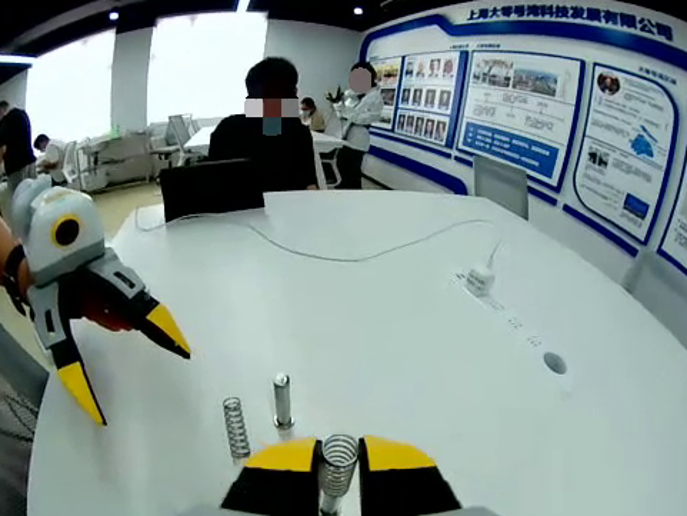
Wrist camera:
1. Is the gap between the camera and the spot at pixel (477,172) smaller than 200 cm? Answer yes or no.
yes
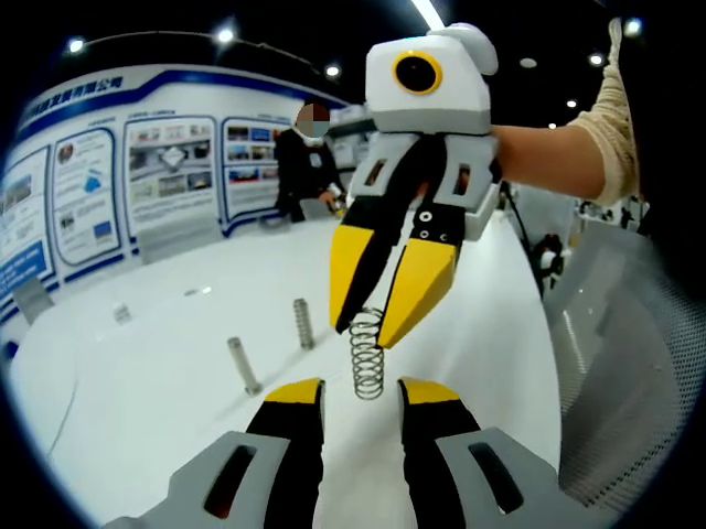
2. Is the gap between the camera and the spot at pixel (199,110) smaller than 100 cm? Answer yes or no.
no
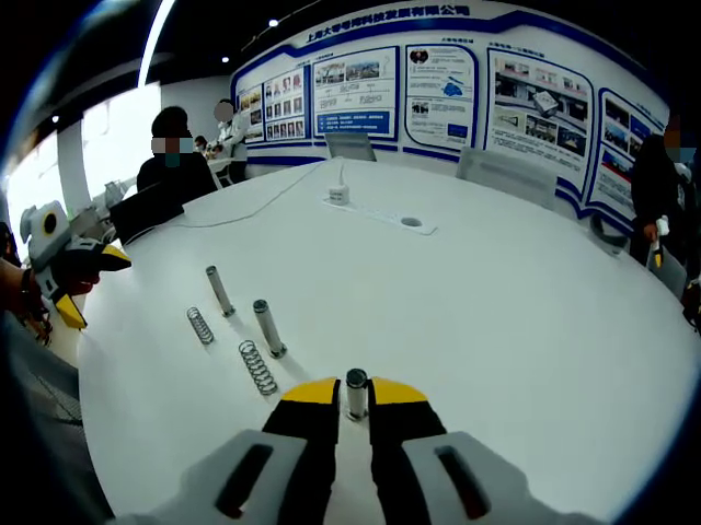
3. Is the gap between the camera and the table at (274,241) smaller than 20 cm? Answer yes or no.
no
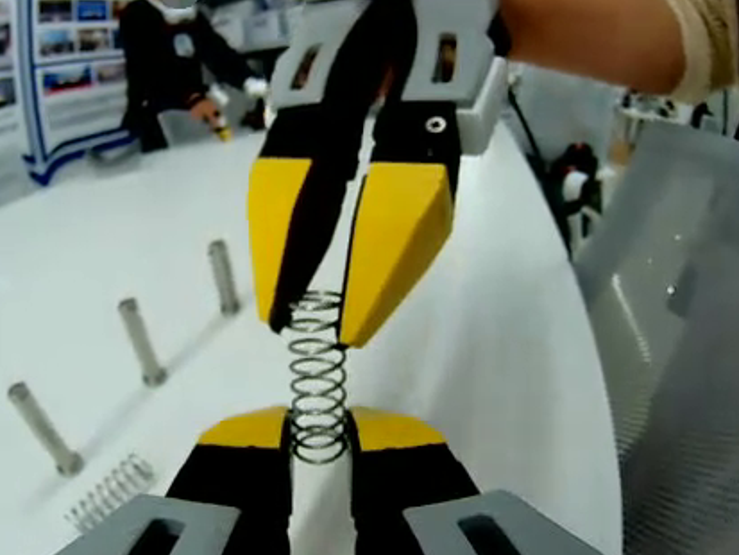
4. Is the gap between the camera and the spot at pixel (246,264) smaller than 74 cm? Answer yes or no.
yes
